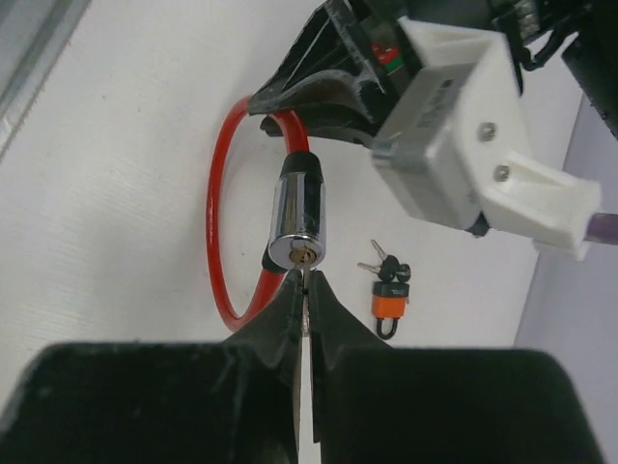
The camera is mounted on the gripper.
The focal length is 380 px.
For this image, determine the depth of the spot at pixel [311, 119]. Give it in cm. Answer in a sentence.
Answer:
The range from the camera to the spot at pixel [311, 119] is 22.3 cm.
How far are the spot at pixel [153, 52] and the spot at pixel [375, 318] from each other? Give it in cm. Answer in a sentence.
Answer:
The actual distance between the spot at pixel [153, 52] and the spot at pixel [375, 318] is close to 37.6 cm.
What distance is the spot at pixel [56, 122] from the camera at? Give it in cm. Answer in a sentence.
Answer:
The spot at pixel [56, 122] appears at a camera distance of 30.8 cm.
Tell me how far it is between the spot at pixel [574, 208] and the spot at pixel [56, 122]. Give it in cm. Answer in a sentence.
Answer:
The Euclidean distance from the spot at pixel [574, 208] to the spot at pixel [56, 122] measures 36.0 cm.
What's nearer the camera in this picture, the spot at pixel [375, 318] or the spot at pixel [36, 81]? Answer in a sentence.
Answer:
Of the spot at pixel [375, 318] and the spot at pixel [36, 81], the lower depth value goes to the spot at pixel [36, 81].
